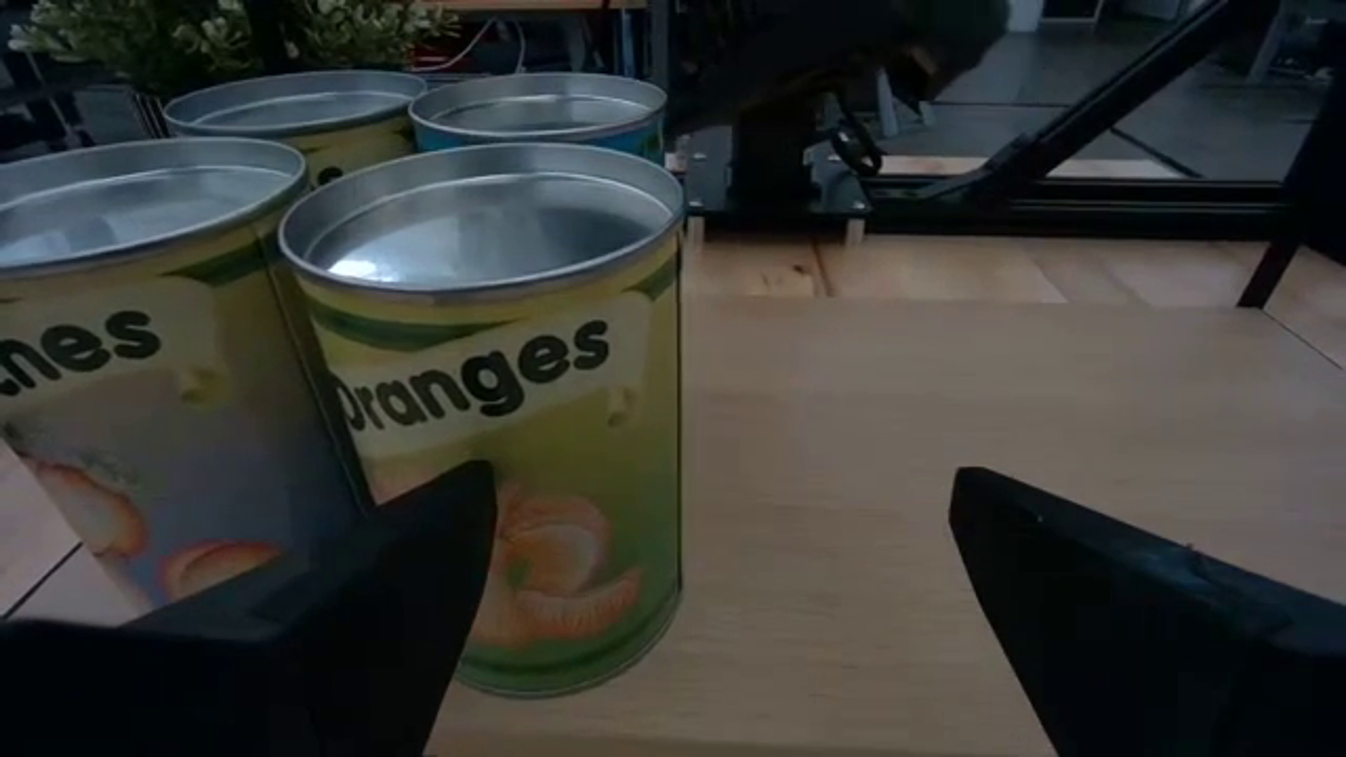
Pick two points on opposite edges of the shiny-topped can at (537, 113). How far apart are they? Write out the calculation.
Actual size ~ 6.7 cm
Endpoints: (413, 106), (661, 121)
Size in pixels = sqrt((661 - 413)**2 + (121 - 106)**2) = 248 px
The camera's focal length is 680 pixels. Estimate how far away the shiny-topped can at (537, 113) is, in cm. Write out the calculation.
Depth = focal length * actual size / size in pixels = 680 * 6.7 / 248 = 18.4 cm
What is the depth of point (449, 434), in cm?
11.9
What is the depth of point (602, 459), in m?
0.13
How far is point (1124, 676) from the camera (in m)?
0.07
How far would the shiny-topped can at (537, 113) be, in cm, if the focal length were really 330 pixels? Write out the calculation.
Depth = focal length * actual size / size in pixels = 330 * 6.7 / 248 = 8.9 cm
